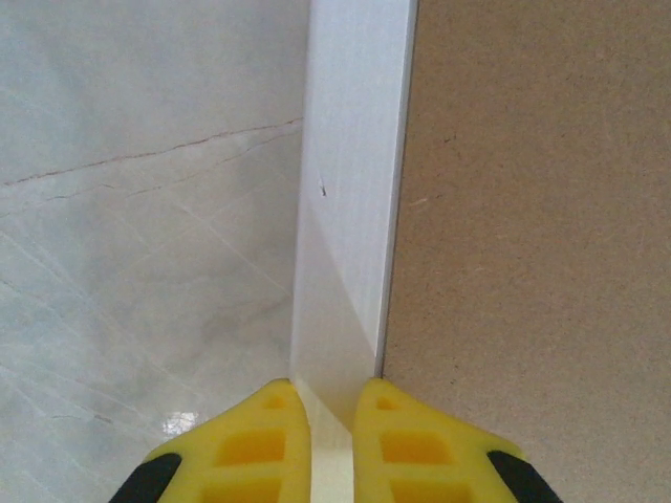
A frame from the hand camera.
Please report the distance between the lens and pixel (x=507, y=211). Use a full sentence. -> Measured from the camera, pixel (x=507, y=211) is 11.1 cm away.
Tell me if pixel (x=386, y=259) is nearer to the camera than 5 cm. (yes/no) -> no
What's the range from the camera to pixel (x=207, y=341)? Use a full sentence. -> Relative to the camera, pixel (x=207, y=341) sits at a depth of 11.0 cm.
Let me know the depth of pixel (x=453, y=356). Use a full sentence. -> The distance from the camera to pixel (x=453, y=356) is 11.7 cm.
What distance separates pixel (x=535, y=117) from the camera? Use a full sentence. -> The camera sees pixel (x=535, y=117) at a depth of 10.8 cm.
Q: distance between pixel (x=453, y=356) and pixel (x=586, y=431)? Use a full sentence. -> A straight line from pixel (x=453, y=356) to pixel (x=586, y=431) would be 5.2 cm long.
